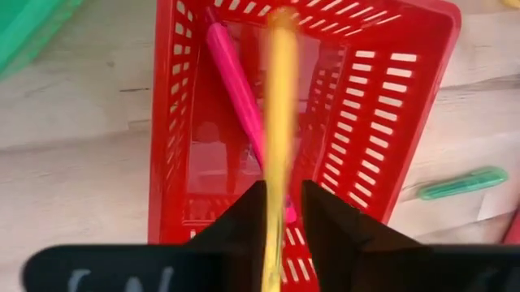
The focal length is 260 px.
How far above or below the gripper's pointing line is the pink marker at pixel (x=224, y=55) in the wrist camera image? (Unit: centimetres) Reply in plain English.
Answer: About 5.4 cm up.
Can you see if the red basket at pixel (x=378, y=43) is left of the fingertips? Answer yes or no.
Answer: no
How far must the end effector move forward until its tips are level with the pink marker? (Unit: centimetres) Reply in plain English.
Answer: Still 3.3 cm.
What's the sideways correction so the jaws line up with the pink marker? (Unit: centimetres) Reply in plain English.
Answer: 2.8 cm left, roughly.
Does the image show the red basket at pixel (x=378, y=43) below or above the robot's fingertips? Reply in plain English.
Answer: In the image, the red basket at pixel (x=378, y=43) is above the robot's fingertips.
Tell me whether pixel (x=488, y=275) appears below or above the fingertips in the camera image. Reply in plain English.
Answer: In the camera image, pixel (x=488, y=275) is below the fingertips.
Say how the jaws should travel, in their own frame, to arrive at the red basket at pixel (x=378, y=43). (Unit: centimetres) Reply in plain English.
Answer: Move the gripper 4.9 cm right, 6.0 cm up and 4.8 cm forward.
